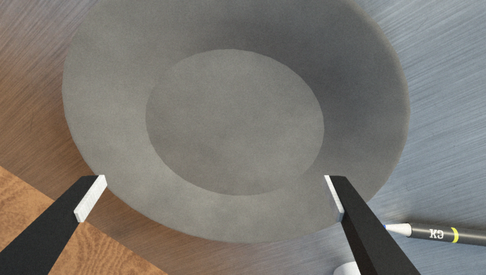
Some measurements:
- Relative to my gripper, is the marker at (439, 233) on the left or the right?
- The marker at (439, 233)? right.
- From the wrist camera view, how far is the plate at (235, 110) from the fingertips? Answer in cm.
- Roughly 9.7 cm.
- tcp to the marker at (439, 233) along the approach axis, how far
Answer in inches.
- It's 3.4 in.
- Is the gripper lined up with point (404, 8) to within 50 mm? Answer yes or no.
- no
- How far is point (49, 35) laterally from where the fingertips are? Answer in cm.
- Best guess: 11.4 cm to the left.
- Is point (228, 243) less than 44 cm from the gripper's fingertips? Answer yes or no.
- yes
